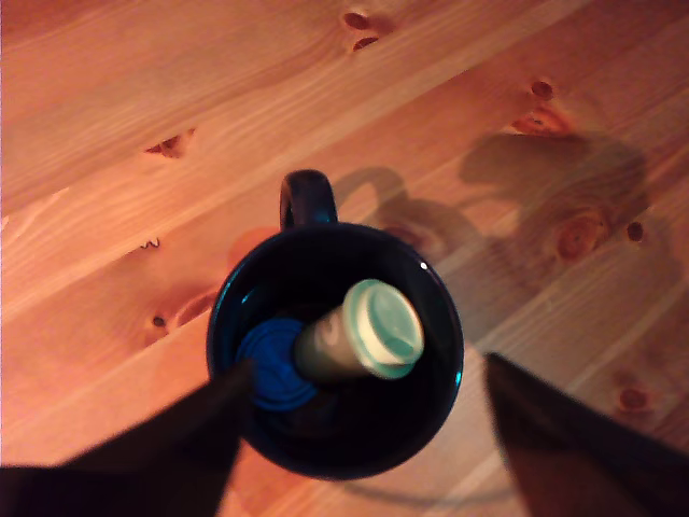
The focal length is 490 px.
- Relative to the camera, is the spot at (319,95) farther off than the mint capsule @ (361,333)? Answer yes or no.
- yes
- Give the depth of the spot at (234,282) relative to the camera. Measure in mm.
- 154 mm
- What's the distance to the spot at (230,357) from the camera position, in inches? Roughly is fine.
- 7 in
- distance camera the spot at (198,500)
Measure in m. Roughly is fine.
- 0.10 m
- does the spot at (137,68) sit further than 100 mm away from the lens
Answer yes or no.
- yes
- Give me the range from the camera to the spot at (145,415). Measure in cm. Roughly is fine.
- 22 cm
